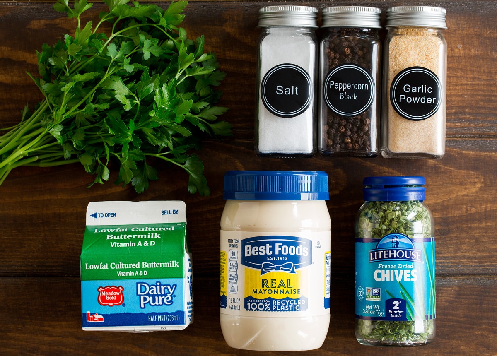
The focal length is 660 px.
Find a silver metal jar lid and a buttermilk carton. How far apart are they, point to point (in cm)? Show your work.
Silver metal jar lid: pixel (416, 17), depth ≈ 50.9 cm
Buttermilk carton: pixel (136, 268), depth ≈ 50.6 cm
Gap across the image ≈ 28.9 cm
Depth gap = 50.9 - 50.6 = 0.3 cm
Total distance = √(gap across the image² + depth gap²) = √(28.9² + 0.3²) = 28.9 cm
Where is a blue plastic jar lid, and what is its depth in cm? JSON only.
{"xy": [275, 186], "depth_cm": 48.4}
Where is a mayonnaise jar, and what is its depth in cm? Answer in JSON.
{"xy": [275, 260], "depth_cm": 48.3}
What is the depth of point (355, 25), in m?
0.510
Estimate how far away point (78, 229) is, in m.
0.546
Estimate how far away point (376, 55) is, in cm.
51.5
